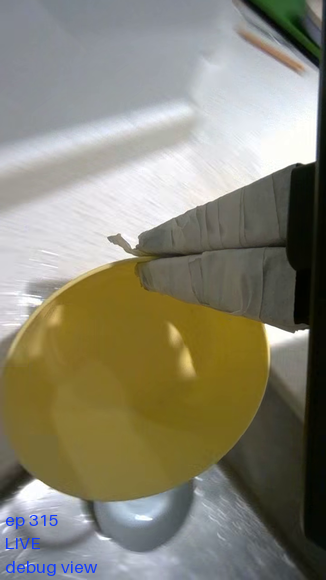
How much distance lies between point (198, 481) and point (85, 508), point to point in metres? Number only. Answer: 0.150
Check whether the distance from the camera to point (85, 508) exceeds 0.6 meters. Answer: no
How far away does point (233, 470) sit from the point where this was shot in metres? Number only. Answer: 0.411
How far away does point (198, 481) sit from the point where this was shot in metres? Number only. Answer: 0.396
